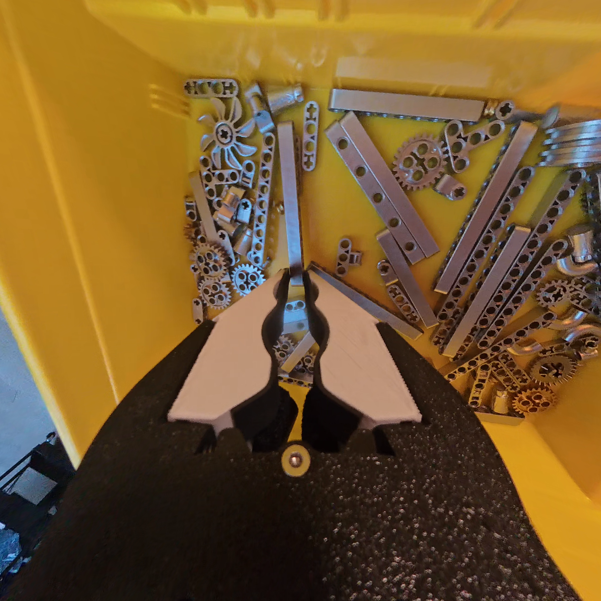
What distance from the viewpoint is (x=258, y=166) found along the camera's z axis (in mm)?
145

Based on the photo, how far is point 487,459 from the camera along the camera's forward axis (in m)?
0.06

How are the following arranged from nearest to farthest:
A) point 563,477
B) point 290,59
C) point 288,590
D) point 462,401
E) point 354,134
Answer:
point 288,590, point 462,401, point 290,59, point 354,134, point 563,477

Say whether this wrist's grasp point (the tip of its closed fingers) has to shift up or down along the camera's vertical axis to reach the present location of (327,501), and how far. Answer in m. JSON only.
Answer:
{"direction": "down", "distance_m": 0.051}

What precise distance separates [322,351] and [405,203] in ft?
0.30

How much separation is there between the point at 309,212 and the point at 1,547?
2332mm

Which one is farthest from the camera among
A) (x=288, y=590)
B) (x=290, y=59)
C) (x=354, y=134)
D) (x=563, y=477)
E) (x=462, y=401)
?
(x=563, y=477)

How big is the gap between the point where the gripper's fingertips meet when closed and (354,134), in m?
0.08

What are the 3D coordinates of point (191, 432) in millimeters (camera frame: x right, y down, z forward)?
(-26, 32, 61)

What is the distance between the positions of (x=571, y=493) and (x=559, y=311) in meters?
0.11

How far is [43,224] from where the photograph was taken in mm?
91

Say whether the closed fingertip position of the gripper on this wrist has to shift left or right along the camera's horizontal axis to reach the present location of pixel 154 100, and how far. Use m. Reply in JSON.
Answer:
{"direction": "left", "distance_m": 0.070}

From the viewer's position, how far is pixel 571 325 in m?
0.14

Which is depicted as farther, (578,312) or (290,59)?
(578,312)

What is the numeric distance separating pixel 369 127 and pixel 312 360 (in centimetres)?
15.0

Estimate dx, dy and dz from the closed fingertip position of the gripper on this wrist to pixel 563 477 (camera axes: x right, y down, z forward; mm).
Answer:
(161, 123, 1)

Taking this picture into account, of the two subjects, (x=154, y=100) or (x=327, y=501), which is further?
(x=154, y=100)

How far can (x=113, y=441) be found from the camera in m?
0.06

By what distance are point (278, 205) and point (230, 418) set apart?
120 mm

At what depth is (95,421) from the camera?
0.13 meters

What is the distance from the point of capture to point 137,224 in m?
0.13

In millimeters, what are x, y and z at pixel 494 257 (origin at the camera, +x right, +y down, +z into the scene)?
(108, -24, 140)

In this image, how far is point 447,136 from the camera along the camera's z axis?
0.390ft

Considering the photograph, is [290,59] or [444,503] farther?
[290,59]

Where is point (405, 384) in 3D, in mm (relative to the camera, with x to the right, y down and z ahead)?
(30, 24, 73)

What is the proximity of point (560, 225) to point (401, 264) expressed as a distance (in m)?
0.08

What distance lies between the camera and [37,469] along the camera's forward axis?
1603 mm
